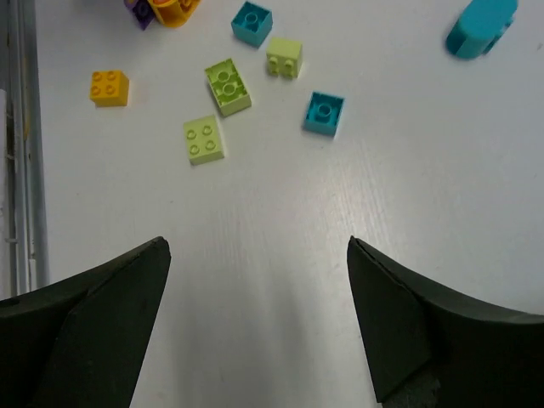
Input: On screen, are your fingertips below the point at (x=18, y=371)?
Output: No.
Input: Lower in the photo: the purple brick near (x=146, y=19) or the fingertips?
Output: The fingertips.
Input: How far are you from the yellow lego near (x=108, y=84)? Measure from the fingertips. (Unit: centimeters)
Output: 29.4 cm.
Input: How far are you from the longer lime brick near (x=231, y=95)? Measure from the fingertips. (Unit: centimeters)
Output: 22.5 cm.
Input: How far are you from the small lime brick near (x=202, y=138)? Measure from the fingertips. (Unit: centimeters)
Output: 20.5 cm.
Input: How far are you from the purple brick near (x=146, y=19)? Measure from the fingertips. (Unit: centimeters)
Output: 35.1 cm.
